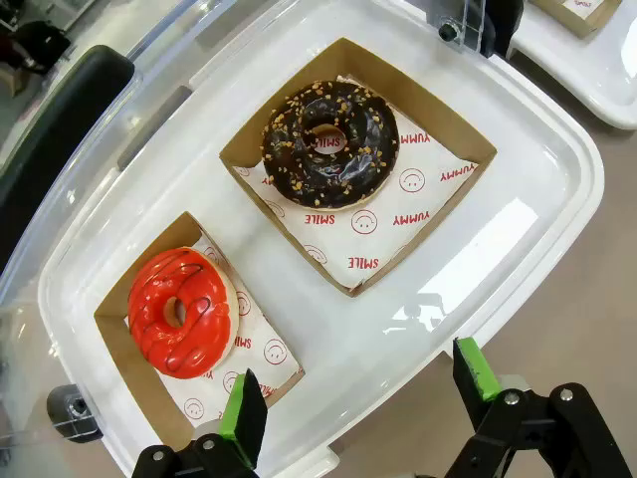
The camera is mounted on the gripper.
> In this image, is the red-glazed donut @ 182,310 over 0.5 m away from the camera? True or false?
False
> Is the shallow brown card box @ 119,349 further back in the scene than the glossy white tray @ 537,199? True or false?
True
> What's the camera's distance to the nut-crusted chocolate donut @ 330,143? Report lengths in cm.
23.8
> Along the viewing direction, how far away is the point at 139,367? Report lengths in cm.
25.8
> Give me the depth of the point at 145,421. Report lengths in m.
0.264
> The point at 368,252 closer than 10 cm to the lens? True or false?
False
